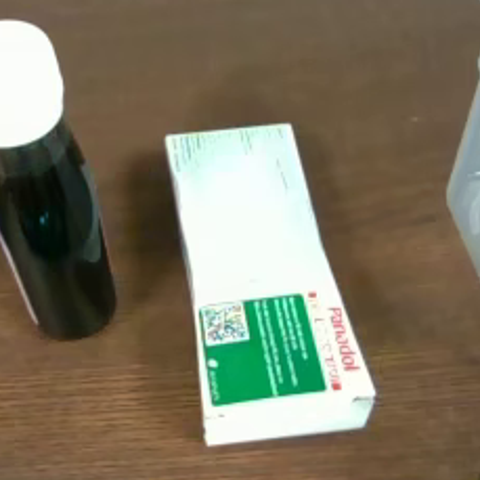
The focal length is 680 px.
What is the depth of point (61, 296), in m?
0.228
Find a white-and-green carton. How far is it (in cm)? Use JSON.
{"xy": [286, 380], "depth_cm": 20.2}
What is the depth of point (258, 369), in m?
0.205
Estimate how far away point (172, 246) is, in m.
0.273
